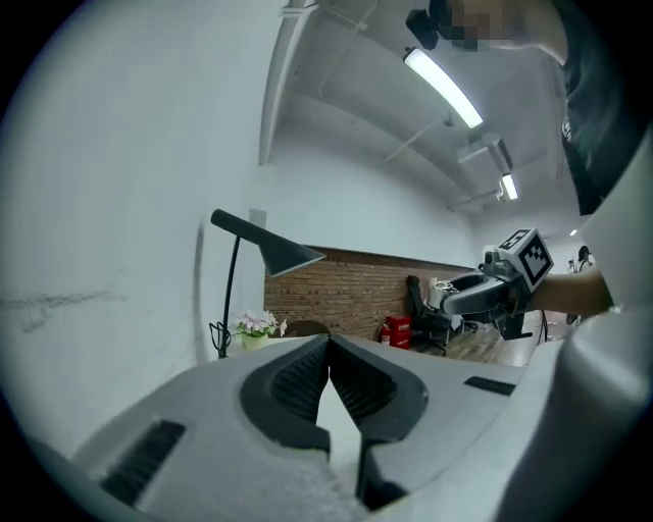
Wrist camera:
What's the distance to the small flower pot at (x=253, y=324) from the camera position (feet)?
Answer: Looks like 1.7 feet.
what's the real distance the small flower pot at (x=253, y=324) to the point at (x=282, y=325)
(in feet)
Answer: roughly 0.4 feet
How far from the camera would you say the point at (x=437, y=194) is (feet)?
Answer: Roughly 9.6 feet from the viewpoint.
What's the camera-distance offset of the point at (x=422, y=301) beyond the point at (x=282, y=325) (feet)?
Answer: About 6.3 feet.
